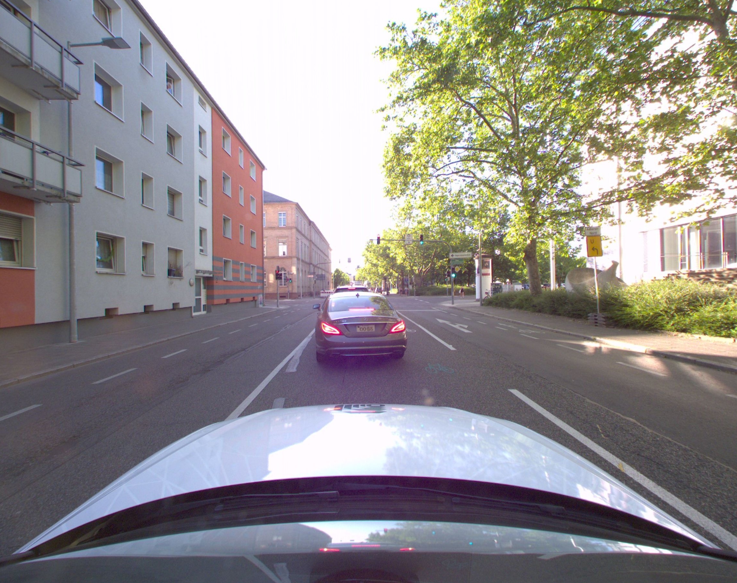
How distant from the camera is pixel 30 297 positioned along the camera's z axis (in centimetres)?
774

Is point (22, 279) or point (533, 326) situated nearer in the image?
point (22, 279)

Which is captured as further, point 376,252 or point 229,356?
point 376,252

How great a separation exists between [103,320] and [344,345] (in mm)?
9758

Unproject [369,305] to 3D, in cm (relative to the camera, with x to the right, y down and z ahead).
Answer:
(-1, 27, 658)

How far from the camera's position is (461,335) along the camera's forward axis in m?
10.1

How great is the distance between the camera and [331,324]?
5.83m

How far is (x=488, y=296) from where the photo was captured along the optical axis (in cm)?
2382

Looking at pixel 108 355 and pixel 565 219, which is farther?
pixel 565 219

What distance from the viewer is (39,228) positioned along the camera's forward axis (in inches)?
314

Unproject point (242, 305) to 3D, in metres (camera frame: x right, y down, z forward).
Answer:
(-9.40, 1.03, 22.74)

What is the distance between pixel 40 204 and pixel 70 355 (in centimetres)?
418

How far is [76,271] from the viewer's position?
29.3 ft

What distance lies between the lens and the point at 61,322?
345 inches

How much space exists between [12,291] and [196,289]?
29.5 ft

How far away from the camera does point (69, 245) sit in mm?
8792

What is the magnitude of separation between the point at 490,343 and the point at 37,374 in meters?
10.1

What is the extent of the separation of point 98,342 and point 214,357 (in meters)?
4.67

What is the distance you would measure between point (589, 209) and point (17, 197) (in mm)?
20843

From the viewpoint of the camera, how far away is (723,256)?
19.8m

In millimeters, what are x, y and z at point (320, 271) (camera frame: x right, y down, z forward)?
(-10790, -4428, 67810)

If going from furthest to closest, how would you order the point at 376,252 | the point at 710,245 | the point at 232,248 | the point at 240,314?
1. the point at 376,252
2. the point at 710,245
3. the point at 232,248
4. the point at 240,314

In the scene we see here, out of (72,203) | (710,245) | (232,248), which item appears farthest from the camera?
(710,245)
